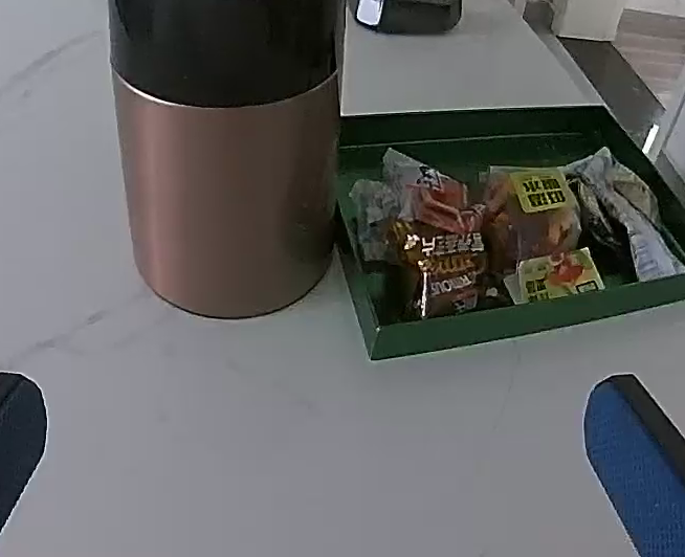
From the camera, how far is point (628, 165) (cm)? Leave out the unit. Answer: 54.7
Give me the depth of point (610, 453). Answer in cm. Leave out the unit. Answer: 10.3
What depth does the camera see point (400, 238) at (cm)? Leave out the unit. Answer: 40.9
Depth-wise, which is further back, point (196, 418) or point (85, 137)? Answer: point (85, 137)
What's the length of the vector from point (196, 418) to point (400, 238) (cm)? Leave out the unit. Answer: 16.9
Could you tell me how far apart point (610, 453) and point (628, 165) really are (cm)? Leave out the unit. Answer: 51.2
